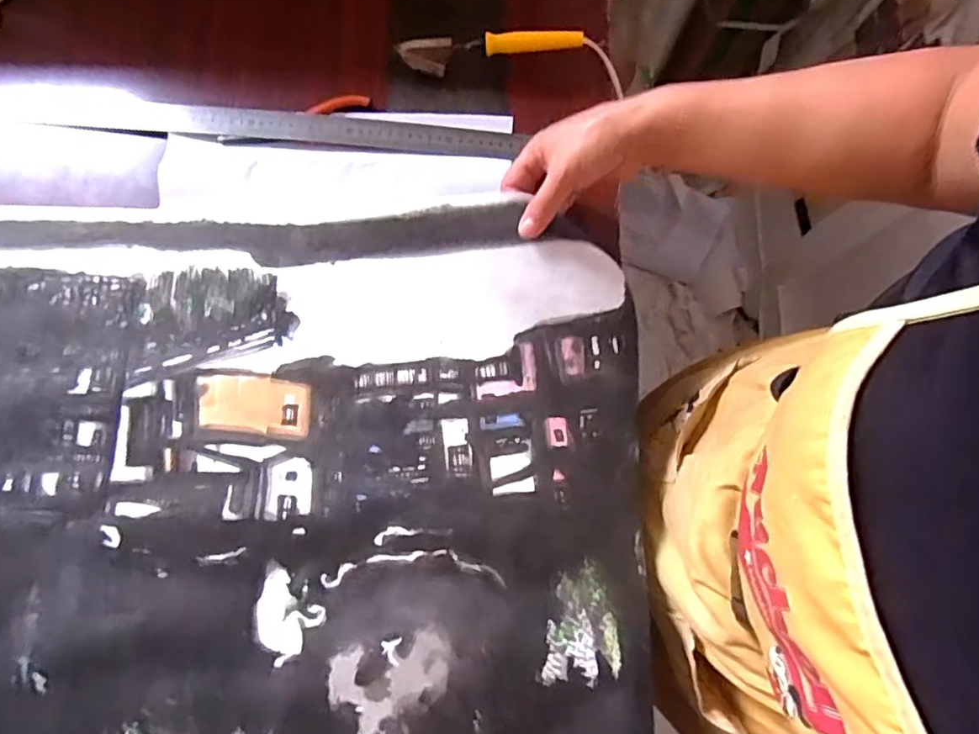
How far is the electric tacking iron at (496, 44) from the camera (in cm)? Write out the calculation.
Edge pixels: (401, 60), (585, 43)
Actual size parallel to the image plane ≈ 18.4 cm
Apparent size = √((585 - 401)² + (60 - 43)²) = 185 px
Focal length ≈ 570 px
Depth = focal length × actual size / apparent size = 570 × 18.4 / 185 = 56.7 cm
